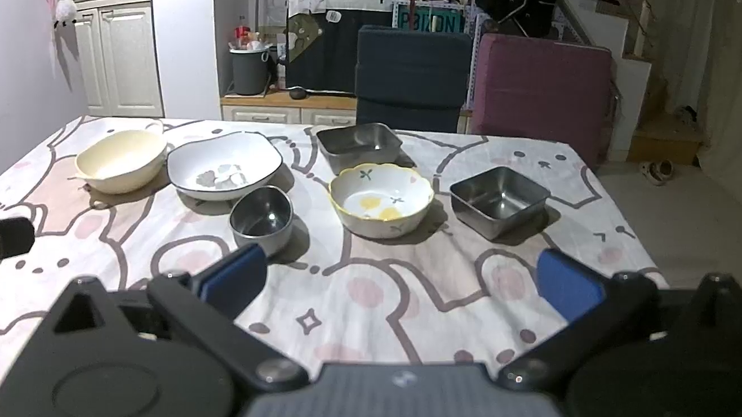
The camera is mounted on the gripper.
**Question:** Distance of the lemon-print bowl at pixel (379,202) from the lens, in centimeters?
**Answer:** 62.1 cm.

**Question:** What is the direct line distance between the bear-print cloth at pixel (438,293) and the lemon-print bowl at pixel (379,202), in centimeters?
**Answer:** 19.3 cm.

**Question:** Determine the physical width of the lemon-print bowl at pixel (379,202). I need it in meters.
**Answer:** 0.144 m.

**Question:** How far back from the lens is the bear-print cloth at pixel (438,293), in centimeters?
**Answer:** 46.9 cm.

